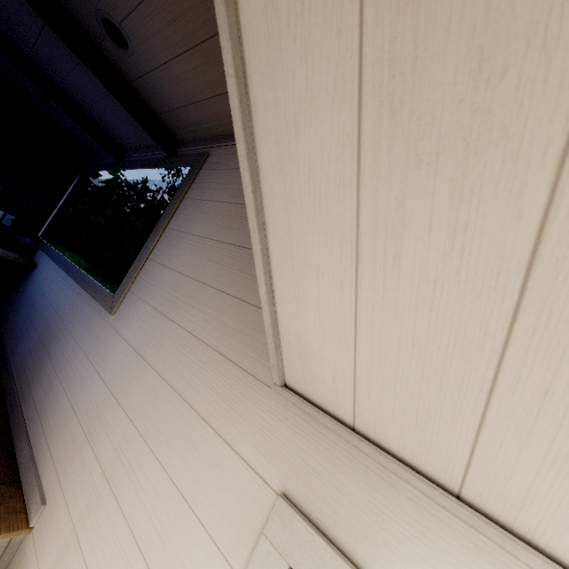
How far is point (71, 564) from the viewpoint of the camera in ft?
3.50

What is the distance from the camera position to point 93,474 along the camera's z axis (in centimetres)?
120

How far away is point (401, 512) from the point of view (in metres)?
0.62

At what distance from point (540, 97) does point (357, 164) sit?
0.21 metres

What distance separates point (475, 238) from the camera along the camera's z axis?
37cm

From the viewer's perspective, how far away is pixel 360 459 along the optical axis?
700 mm

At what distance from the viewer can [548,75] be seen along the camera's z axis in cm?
28

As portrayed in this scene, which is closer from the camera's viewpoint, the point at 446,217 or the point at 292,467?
the point at 446,217

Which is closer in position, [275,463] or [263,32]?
[263,32]

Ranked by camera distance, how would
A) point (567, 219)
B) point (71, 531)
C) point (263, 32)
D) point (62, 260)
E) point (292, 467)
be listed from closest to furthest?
point (567, 219), point (263, 32), point (292, 467), point (71, 531), point (62, 260)

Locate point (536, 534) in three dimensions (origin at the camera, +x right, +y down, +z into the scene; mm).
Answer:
(426, 423, 481)

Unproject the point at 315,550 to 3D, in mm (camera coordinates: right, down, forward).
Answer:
(71, 615, 657)

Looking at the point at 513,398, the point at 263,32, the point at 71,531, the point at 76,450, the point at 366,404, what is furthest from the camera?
the point at 76,450

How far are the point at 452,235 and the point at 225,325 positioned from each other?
912 millimetres

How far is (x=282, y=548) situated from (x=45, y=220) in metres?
4.51

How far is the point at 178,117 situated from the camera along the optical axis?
190cm

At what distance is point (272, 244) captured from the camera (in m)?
0.66

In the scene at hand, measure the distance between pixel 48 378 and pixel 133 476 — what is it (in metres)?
1.18

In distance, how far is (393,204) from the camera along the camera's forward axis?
0.43 meters

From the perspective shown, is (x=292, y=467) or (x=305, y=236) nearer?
(x=305, y=236)

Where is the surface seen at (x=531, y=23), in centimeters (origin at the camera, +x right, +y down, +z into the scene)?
(24, -25, 27)

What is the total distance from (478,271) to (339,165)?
26 centimetres

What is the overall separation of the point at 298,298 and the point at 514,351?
1.32 ft
